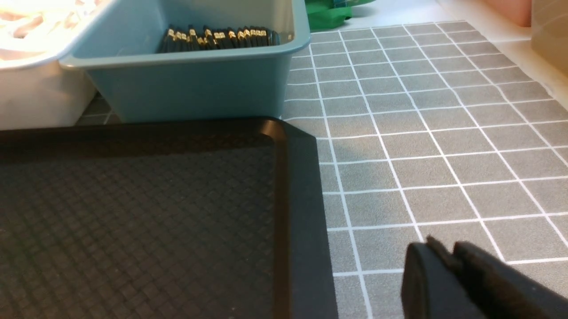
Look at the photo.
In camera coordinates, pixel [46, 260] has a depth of 28.3 cm.
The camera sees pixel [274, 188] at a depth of 32.6 cm.
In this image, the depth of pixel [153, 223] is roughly 30.6 cm.
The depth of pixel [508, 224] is 29.1 cm.
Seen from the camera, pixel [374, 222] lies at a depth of 30.1 cm.
